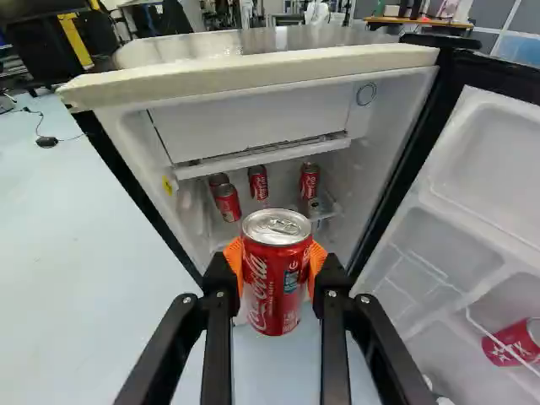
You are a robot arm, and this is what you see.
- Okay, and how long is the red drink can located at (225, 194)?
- Roughly 11.2 cm at its longest.
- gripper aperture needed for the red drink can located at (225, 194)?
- It's about 5.6 cm across.
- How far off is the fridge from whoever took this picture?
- I'd say 32.5 cm.
